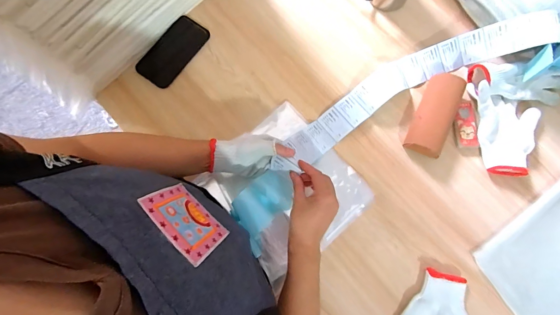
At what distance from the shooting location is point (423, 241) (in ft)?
1.716

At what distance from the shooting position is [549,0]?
509 mm

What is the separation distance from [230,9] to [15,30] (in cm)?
36.4

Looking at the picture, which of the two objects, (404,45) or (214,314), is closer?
(214,314)

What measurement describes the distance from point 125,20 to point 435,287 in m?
0.690

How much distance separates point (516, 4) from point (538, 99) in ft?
0.590

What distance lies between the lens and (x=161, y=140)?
43.7 centimetres

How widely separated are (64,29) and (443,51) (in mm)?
654

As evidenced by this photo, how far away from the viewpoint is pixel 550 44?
50.1cm

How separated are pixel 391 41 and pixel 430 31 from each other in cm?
8.6

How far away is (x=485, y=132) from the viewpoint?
0.546 m

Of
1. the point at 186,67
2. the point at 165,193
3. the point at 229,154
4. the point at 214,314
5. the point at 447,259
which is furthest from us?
the point at 186,67

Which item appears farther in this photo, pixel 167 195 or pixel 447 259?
pixel 447 259

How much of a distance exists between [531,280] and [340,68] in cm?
50.3

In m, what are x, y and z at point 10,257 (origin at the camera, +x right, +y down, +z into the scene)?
(-0.160, 0.060, 0.175)

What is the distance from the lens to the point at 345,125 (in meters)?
0.556

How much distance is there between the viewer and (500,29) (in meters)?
0.534

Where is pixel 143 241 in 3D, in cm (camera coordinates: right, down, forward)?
(-11.5, 7.0, 24.7)

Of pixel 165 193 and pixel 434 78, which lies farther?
pixel 434 78

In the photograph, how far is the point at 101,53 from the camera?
0.507 metres

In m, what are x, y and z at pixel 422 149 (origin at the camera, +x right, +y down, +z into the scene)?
(0.251, -0.014, 0.518)

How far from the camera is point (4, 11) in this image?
0.355 metres

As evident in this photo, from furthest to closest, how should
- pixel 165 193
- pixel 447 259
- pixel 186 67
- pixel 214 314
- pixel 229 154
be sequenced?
pixel 186 67, pixel 447 259, pixel 229 154, pixel 165 193, pixel 214 314
